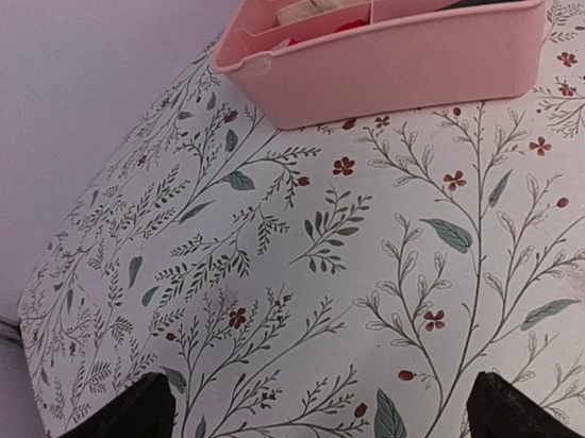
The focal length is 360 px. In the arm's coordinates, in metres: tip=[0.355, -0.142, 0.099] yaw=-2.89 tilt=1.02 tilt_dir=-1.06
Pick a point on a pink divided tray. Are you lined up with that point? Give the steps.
Pink divided tray: at (419, 55)
Where the gripper would land if it went straight down: (393, 398)
Gap right in the image ≈ 0.049 m
Gap up in the image ≈ 0.182 m
Image right, in the arm's axes = (cos(yaw), sin(yaw)) = (cos(-2.89), sin(-2.89)) = (-0.969, -0.249)
Image up, in the arm's axes = (-sin(yaw), cos(yaw)) = (0.249, -0.969)
Move = gap right · image right + gap up · image up = 0.049 · (-0.969, -0.249) + 0.182 · (0.249, -0.969) = (-0.002, -0.189) m
Target = tip + move = (0.355, -0.142) + (-0.002, -0.189) = (0.353, -0.331) m
Distance to move = √((-0.002)² + (-0.189)²) = 0.189 m
Lined up (within 0.02 m)? 0.189 ≥ 0.02, so no
